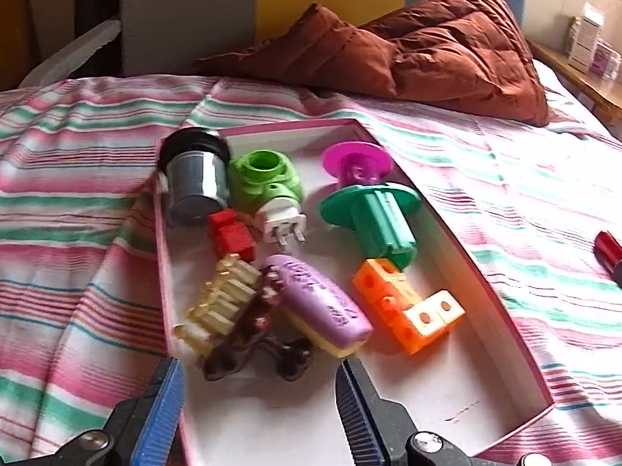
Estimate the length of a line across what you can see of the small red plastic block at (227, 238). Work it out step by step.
Physical size ≈ 2.4 cm
Edge pixels: (212, 244), (249, 231)
Apparent size = √((249 − 212)² + (244 − 231)²) = 39 px
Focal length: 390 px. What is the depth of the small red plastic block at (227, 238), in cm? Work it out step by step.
Distance from the camera = focal length × physical size / apparent size = 390 × 2.4 / 39 = 24.0 cm
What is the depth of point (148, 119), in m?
0.40
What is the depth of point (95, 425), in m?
0.18
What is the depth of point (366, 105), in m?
0.43
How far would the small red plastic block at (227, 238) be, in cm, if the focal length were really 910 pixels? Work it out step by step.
Distance from the camera = focal length × physical size / apparent size = 910 × 2.4 / 39 = 56.0 cm
